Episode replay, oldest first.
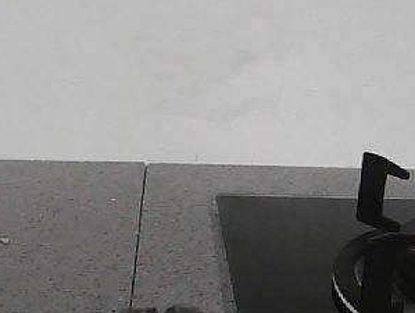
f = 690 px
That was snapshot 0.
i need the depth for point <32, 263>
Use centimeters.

It's roughly 42.6 centimeters from the lens.

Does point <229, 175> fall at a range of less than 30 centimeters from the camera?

No

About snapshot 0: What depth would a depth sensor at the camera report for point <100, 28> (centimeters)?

60.0 centimeters from the camera.

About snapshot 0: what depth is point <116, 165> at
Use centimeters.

Estimated at 62.6 centimeters.

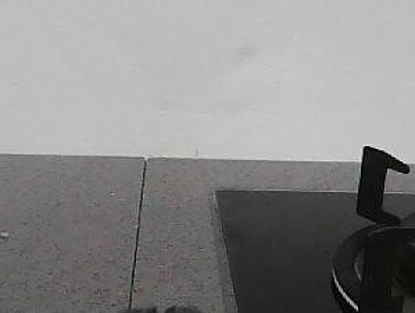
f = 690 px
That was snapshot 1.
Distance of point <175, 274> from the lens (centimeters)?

About 41.6 centimeters.

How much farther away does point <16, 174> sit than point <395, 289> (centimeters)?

18.8 centimeters, approximately.

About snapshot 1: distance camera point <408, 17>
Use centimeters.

It's roughly 61.3 centimeters from the lens.

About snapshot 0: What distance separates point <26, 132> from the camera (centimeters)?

Somewhere near 62.3 centimeters.

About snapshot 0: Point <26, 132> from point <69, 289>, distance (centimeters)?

roughly 26.3 centimeters

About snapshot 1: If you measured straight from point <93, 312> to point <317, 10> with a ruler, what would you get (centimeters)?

Estimated: 35.3 centimeters.

